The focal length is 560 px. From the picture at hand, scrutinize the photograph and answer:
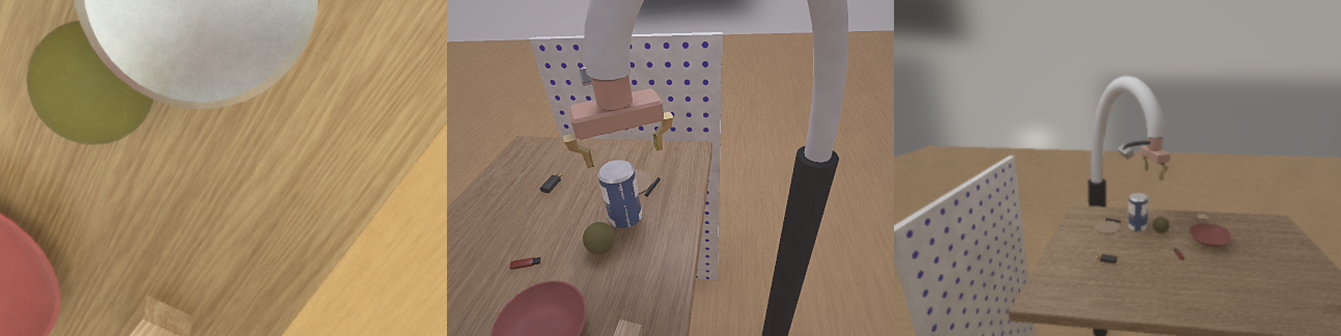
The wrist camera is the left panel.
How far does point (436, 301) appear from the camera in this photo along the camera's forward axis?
1615 millimetres

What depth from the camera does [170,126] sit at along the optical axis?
0.30 m

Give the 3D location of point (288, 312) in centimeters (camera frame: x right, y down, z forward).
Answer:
(4.3, 9.6, 36.7)

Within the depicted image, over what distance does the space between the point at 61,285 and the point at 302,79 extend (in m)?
0.20

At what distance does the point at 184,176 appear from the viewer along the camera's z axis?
1.041 ft

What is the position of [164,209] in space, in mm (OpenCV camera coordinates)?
(-35, 24, 329)

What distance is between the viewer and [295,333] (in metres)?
1.70

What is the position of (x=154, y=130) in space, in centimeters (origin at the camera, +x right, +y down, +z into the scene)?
(-3.7, -2.0, 30.3)

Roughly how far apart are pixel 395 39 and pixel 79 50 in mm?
151

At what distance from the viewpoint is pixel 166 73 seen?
0.16 m

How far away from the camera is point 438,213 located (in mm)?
1457

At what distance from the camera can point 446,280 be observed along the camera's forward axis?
1.57 m

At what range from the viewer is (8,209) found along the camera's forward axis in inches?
13.13

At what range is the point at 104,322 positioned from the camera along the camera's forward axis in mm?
377
